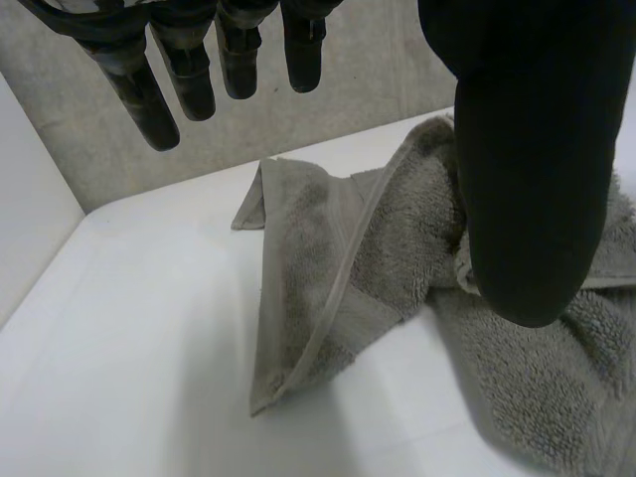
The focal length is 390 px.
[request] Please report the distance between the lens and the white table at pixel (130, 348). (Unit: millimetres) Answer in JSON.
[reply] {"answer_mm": 308}
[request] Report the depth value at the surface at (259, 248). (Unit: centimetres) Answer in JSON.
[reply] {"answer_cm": 40.3}
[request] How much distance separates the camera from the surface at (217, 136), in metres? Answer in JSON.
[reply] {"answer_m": 0.631}
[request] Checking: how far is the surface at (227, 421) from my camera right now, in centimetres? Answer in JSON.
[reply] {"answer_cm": 22.9}
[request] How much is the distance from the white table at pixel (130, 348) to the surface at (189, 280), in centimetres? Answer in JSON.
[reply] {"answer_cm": 8.8}
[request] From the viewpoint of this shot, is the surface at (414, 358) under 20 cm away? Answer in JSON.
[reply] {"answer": false}
